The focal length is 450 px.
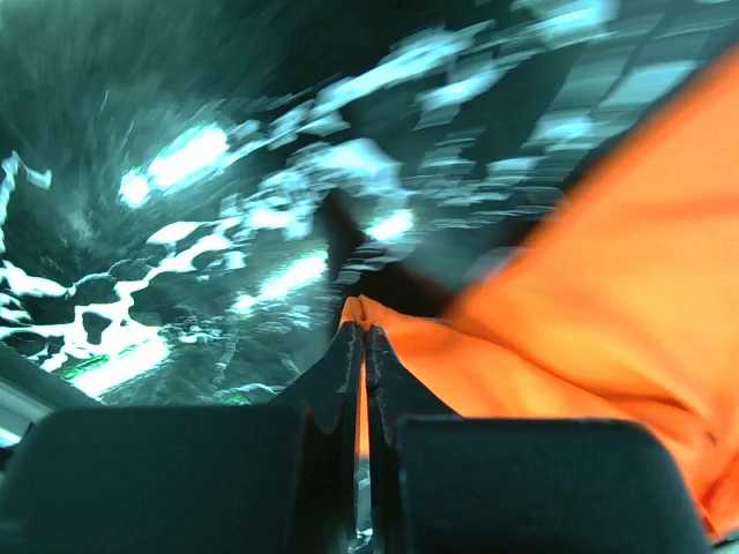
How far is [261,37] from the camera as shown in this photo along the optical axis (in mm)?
123

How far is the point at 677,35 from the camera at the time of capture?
0.145 m

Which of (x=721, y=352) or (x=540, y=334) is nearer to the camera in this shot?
(x=540, y=334)

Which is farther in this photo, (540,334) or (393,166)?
(540,334)

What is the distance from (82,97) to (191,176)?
34 mm

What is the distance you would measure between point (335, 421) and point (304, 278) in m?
0.109

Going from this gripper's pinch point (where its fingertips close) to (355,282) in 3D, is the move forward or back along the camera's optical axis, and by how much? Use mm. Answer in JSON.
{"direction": "forward", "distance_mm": 33}

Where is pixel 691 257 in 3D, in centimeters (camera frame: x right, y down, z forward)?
(14.1, -1.0, 19.7)

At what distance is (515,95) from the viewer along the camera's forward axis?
147 mm

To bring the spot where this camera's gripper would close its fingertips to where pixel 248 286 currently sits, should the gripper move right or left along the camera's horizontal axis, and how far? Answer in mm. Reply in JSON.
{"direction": "left", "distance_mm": 45}

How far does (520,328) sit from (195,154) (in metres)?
0.160

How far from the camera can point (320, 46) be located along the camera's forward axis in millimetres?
127

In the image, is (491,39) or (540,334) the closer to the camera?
(491,39)

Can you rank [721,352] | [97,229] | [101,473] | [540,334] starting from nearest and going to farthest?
[101,473] < [97,229] < [540,334] < [721,352]

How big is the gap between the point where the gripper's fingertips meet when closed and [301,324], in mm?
50

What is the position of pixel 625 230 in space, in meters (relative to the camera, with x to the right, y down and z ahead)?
(0.107, -0.022, 0.188)

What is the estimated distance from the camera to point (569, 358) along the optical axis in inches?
9.03

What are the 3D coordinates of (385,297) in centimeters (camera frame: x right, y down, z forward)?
(0.6, 0.7, 19.0)

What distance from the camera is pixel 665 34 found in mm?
144

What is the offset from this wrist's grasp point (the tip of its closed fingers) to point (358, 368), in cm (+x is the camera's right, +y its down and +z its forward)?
(-0.1, 0.1, -4.2)

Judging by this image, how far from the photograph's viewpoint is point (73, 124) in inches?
5.00

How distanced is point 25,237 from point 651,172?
8.86 inches

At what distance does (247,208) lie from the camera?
153 mm

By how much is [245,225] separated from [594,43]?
0.129 meters

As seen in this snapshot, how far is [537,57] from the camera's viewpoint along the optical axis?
14.0cm

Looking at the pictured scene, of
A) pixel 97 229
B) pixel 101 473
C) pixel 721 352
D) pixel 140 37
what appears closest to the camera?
pixel 101 473
